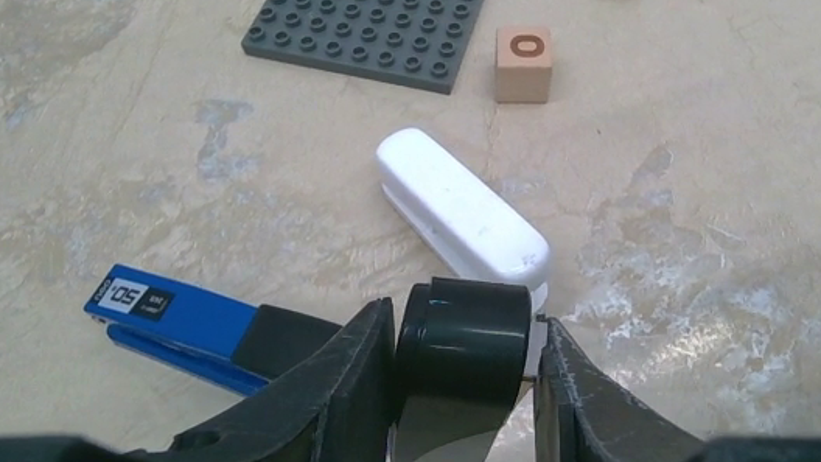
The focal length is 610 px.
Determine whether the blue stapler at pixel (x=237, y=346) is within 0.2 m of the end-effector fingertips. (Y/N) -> Y
